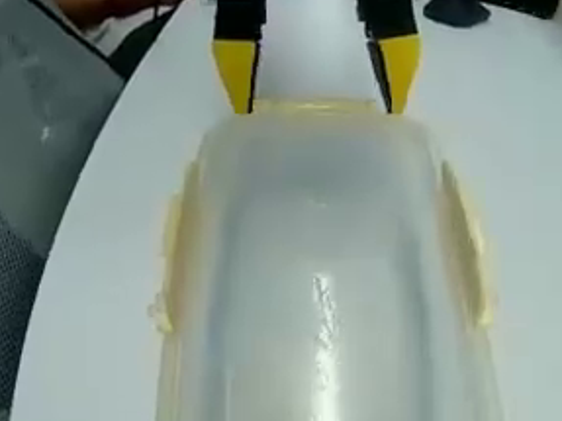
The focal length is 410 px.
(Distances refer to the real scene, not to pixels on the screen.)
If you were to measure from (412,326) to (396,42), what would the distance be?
14.3cm

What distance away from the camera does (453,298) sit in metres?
0.205

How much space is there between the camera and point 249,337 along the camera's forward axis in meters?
0.198

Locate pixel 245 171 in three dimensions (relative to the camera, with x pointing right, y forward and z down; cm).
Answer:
(-2.3, 27.0, -2.6)

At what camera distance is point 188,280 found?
22.1 centimetres

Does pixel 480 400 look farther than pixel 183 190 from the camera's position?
No

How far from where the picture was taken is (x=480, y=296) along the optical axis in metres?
0.204

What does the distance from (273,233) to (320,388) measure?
0.094m

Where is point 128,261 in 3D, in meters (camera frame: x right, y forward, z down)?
(-0.093, 0.238, 0.027)

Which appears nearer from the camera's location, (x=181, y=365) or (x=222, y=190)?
(x=181, y=365)

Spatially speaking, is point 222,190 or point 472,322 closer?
point 472,322

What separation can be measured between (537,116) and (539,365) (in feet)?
0.807

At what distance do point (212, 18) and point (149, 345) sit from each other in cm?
40.6

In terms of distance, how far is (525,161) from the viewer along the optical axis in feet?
0.923

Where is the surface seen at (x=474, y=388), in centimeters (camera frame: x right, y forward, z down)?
(9.7, 17.4, 8.4)

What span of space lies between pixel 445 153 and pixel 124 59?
62.9cm

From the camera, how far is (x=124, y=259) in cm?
23.9

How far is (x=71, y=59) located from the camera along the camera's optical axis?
338 millimetres

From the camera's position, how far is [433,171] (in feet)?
0.878

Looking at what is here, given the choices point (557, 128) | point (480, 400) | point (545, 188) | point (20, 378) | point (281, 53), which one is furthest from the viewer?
point (281, 53)

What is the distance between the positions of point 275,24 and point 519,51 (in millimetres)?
282

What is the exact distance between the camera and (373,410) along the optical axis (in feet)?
0.559

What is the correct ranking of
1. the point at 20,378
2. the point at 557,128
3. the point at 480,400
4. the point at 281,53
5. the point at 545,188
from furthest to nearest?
1. the point at 281,53
2. the point at 557,128
3. the point at 545,188
4. the point at 20,378
5. the point at 480,400
